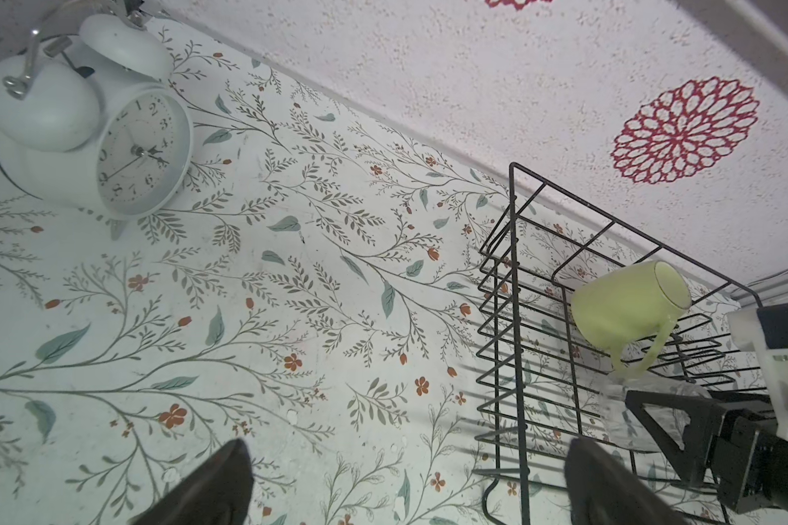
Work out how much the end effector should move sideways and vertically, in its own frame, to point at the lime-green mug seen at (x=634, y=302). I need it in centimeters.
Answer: The sideways and vertical offset from the gripper's axis to the lime-green mug seen at (x=634, y=302) is 24 centimeters to the right and 12 centimeters down.
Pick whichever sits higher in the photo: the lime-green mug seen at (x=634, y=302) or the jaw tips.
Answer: In the photo, the lime-green mug seen at (x=634, y=302) appears higher than the jaw tips.
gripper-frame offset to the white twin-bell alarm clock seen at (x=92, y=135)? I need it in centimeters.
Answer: The gripper should go 20 centimeters to the left, 6 centimeters up and 15 centimeters forward.
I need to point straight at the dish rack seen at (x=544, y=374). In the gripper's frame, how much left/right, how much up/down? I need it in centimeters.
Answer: The alignment correction needed for the dish rack seen at (x=544, y=374) in the gripper's own frame is 14 centimeters to the right and 19 centimeters down.
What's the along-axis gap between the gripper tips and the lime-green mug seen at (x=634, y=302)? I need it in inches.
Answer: That'd be 10 inches.
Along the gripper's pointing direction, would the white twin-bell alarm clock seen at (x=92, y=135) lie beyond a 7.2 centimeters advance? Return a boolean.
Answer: True
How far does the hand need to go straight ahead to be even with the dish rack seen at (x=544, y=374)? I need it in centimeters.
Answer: It's 23 centimeters.
